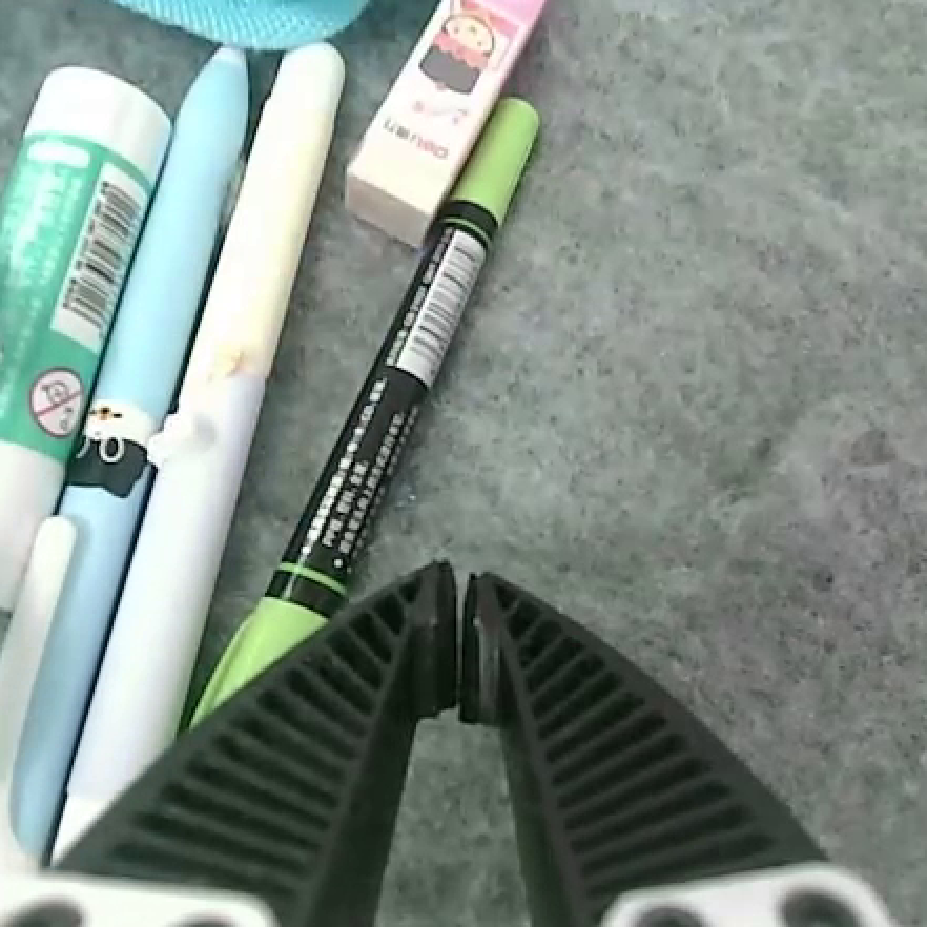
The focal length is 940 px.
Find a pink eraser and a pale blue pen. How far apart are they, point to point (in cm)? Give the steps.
Pink eraser: at (413, 152), depth ≈ 16.0 cm
Pale blue pen: at (165, 289), depth ≈ 14.8 cm
Gap in the image plane ≈ 4.5 cm
Depth gap = 16.0 − 14.8 = 1.2 cm
Distance = √(gap in the image plane² + depth gap²) = √(4.5² + 1.2²) = 4.7 cm
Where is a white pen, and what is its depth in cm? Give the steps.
Pixel: (202, 446)
Opposite edges: (153, 441), (244, 465)
Apparent span = √((244 − 153)² + (465 − 441)²) = 94 px
Real span ≈ 1.4 cm
Depth = focal length × real span ÷ apparent span = 940 × 1.4 ÷ 94 = 14.0 cm
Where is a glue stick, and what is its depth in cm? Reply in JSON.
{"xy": [1, 440], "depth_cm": 13.0}
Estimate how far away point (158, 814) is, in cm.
8.5
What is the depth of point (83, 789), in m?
0.13
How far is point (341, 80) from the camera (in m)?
0.17
